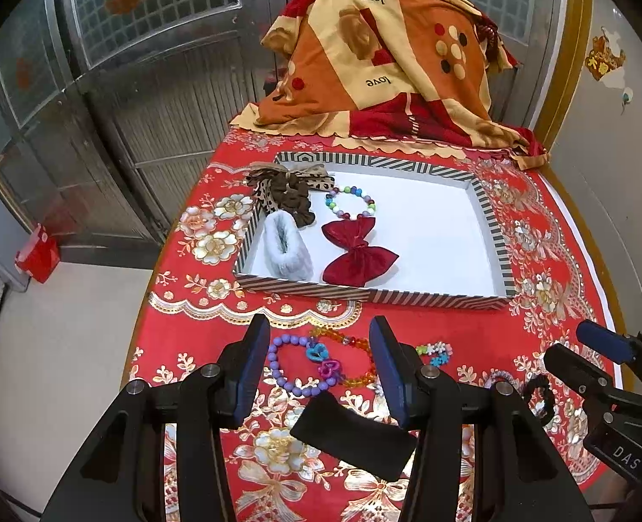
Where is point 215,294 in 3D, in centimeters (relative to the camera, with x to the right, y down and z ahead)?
(-12.7, 4.0, 29.4)

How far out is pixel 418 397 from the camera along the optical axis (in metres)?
0.070

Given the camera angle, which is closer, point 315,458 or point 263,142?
point 315,458

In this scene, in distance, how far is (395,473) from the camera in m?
0.166

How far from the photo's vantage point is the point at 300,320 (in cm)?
27.7

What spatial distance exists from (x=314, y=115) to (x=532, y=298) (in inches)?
20.23

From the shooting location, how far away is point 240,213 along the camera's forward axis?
0.365m

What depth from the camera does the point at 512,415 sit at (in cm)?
5.2

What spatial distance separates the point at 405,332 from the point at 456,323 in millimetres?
65

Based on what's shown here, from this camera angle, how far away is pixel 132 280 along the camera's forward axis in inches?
48.47

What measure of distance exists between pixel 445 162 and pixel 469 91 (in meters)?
0.240

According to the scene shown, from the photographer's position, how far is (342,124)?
46.4 centimetres

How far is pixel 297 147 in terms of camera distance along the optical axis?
0.460m

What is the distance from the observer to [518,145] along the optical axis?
1.521 feet

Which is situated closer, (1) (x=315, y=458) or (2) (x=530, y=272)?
(1) (x=315, y=458)

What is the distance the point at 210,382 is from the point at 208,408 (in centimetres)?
1.1

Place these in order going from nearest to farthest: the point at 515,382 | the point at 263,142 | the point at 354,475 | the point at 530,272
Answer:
the point at 354,475, the point at 515,382, the point at 530,272, the point at 263,142

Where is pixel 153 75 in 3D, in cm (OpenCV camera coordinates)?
(-54.6, -60.9, 55.8)

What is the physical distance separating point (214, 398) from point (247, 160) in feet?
1.478

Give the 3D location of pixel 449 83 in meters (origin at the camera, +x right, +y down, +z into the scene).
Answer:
(0.304, -0.417, 0.456)

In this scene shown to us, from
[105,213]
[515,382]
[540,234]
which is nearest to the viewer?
[515,382]

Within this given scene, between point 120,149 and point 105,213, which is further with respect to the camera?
point 105,213

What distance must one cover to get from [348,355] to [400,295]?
81mm
